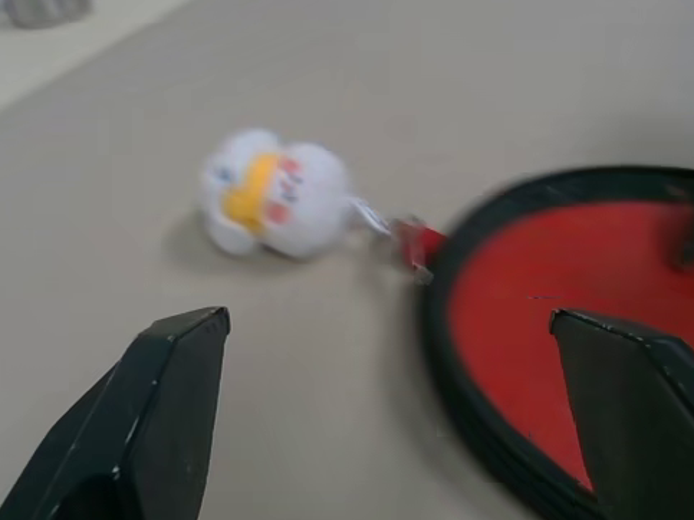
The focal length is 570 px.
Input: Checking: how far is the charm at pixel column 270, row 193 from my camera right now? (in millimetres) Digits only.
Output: 230
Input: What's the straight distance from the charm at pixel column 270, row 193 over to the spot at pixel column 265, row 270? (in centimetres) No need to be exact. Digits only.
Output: 4
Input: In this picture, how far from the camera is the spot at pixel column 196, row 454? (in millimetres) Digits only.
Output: 78
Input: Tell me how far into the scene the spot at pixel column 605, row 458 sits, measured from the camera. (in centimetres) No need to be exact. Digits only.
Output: 8
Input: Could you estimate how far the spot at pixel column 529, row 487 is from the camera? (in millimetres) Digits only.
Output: 155
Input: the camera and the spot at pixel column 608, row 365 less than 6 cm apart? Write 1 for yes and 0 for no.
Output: 0
